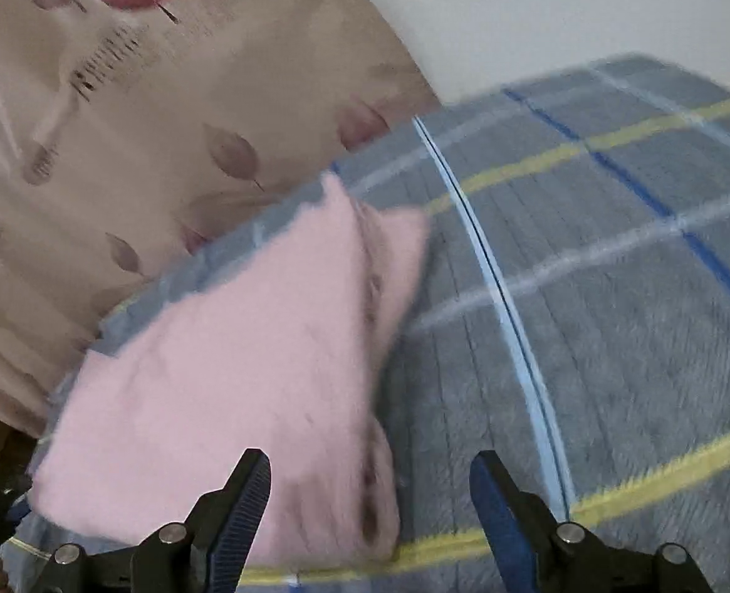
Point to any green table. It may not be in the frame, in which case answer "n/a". n/a
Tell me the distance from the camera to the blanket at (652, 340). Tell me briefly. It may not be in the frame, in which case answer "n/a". It's roughly 11.3 cm from the lens.
